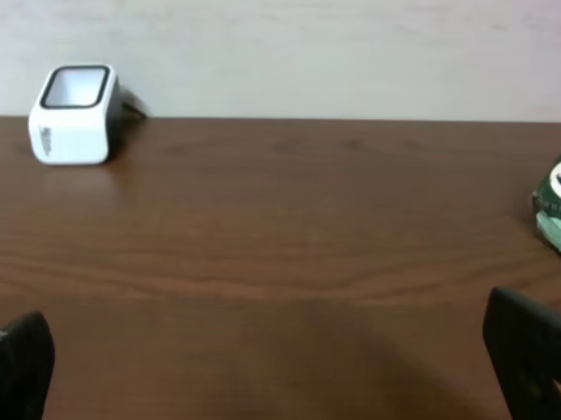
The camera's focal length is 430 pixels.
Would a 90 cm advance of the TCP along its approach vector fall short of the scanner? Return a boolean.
false
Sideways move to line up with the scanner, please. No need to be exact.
20 cm left.
